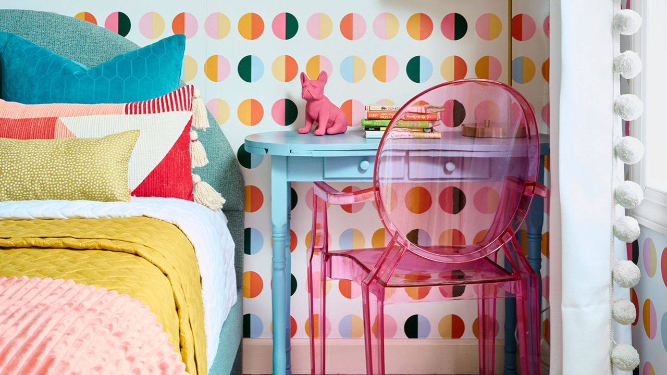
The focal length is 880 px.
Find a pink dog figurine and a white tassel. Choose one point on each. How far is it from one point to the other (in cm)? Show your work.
Pink dog figurine: at (321, 108), depth ≈ 244.6 cm
White tassel: at (199, 112), depth ≈ 236.2 cm
Offset in the image plane ≈ 32.7 cm
Depth offset = 244.6 - 236.2 = 8.4 cm
Distance = √(offset in the image plane² + depth offset²) = √(32.7² + 8.4²) = 33.8 cm
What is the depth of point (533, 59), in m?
2.614
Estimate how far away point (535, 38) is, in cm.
259.6
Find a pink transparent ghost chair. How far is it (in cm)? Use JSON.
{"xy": [442, 217], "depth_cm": 195.9}
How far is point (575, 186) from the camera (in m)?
1.894
